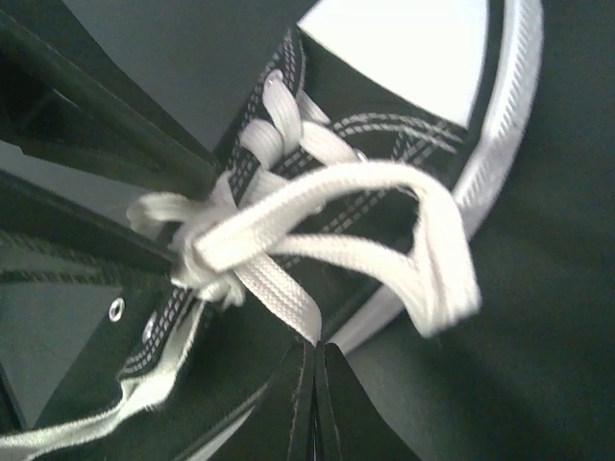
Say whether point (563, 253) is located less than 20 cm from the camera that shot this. Yes.
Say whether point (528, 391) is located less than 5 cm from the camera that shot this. No.
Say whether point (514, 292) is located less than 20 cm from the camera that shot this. Yes.
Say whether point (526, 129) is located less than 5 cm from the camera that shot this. No.
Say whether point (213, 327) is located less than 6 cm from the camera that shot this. No.
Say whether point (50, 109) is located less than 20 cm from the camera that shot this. Yes.
